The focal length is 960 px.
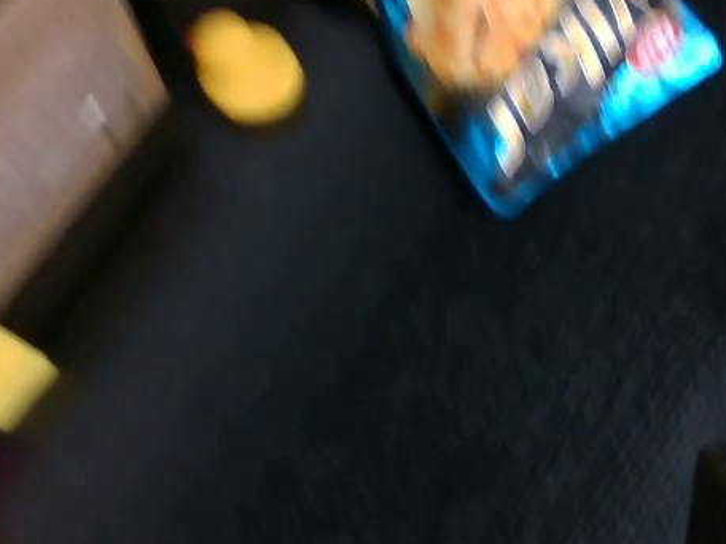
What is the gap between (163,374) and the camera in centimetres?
43.3

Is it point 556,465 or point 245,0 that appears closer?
point 556,465

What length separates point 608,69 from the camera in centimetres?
46.5

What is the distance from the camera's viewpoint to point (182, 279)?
451mm

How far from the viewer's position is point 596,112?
46.4 cm

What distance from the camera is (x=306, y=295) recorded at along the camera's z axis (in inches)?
17.59

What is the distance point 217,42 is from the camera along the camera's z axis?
0.469m

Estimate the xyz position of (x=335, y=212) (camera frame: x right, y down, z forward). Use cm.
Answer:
(-1.3, -2.9, 46.2)

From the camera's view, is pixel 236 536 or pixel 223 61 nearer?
pixel 236 536

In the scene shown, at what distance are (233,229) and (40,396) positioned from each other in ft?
0.373

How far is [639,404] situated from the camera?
42.6cm

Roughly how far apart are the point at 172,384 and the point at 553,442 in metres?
0.170

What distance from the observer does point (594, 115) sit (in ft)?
1.522

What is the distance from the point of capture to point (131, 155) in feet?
1.559

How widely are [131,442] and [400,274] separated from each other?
5.57 inches

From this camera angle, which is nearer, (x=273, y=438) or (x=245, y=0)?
(x=273, y=438)

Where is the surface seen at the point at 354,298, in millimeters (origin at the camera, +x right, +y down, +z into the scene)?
(-4, 12, 445)

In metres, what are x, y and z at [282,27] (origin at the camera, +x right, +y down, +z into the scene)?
(-0.041, -0.126, 0.496)

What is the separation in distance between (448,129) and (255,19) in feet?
0.387

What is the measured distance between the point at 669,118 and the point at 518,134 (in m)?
0.080

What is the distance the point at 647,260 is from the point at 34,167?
11.10 inches
